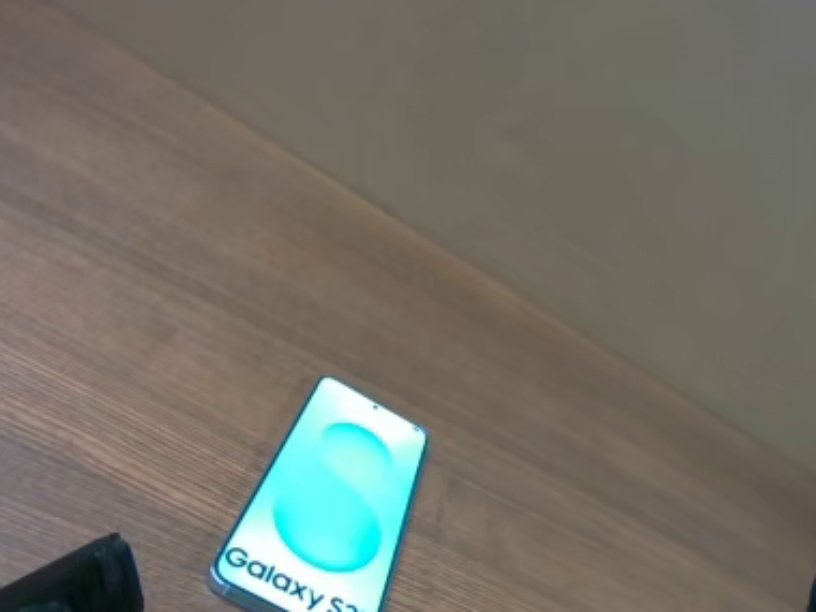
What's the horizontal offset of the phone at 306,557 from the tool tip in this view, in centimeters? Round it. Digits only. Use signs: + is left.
7
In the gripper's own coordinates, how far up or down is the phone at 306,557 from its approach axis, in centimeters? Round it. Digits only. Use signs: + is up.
-13
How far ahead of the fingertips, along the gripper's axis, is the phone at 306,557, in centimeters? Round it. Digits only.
14
